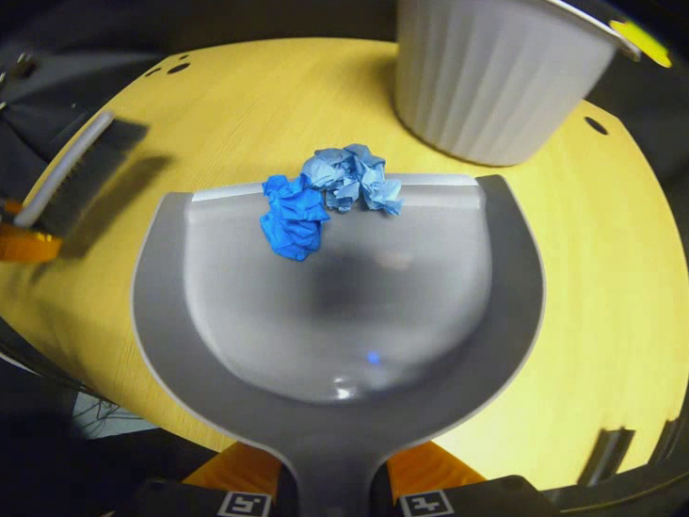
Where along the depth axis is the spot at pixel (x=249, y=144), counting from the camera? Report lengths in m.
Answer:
0.230
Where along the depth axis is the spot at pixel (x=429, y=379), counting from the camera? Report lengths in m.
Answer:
0.123
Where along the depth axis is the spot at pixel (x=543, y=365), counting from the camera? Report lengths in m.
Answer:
0.147
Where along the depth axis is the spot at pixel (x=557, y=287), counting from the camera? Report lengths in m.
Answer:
0.169
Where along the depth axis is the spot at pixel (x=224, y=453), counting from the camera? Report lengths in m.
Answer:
0.082
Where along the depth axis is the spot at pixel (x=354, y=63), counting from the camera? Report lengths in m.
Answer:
0.294
